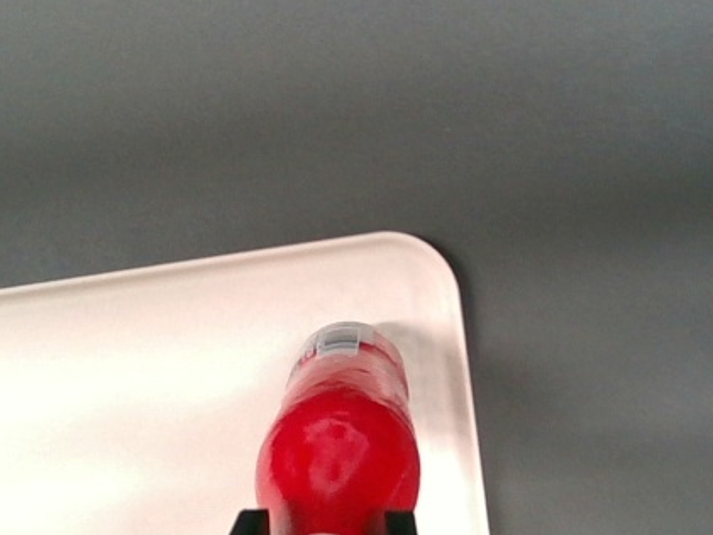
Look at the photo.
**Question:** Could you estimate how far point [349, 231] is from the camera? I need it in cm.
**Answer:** around 32.8 cm

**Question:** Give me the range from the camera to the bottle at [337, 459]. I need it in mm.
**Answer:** around 159 mm

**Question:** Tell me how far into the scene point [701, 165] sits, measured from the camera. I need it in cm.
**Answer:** around 31.1 cm

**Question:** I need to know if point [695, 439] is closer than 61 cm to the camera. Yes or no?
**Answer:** yes

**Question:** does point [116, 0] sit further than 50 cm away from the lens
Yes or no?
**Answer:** no

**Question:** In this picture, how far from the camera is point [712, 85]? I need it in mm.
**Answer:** around 312 mm

